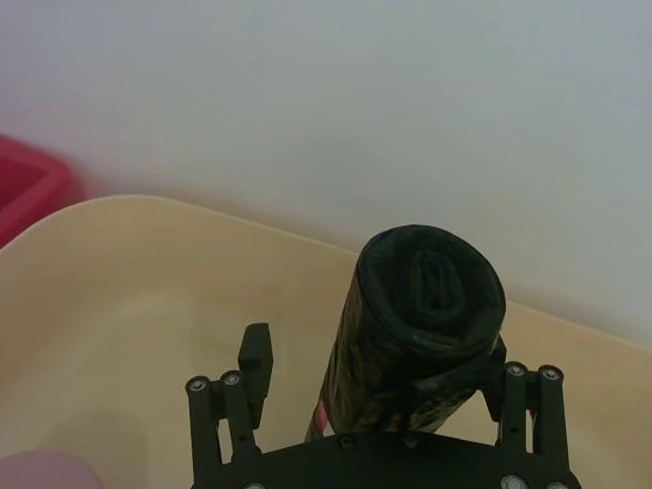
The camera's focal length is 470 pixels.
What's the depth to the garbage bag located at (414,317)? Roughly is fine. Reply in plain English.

Close to 110 millimeters.

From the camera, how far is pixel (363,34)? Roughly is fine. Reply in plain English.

Around 185 millimeters.

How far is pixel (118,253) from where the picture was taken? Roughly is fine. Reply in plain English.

The depth is 266 millimeters.

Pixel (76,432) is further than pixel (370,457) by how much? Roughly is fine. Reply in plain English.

Pixel (76,432) sits 129 millimeters further back.

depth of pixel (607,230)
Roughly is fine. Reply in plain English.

Close to 218 millimeters.

